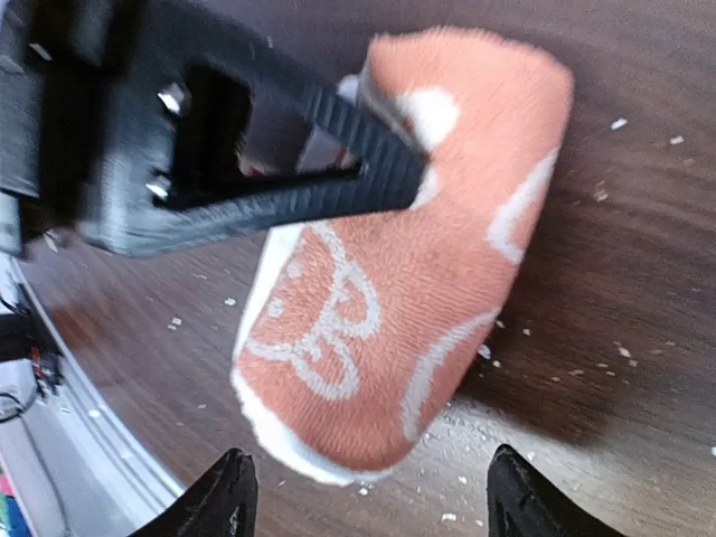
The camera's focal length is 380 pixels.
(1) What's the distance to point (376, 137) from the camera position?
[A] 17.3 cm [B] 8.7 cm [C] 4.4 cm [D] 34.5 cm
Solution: B
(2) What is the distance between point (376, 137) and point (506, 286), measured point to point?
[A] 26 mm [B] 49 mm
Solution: B
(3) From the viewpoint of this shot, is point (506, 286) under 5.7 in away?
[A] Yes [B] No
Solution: A
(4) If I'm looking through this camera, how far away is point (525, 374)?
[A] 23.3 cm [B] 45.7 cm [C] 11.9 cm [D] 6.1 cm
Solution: C
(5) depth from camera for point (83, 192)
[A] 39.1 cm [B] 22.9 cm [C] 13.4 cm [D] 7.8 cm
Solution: D
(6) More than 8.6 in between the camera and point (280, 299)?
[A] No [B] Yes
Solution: A
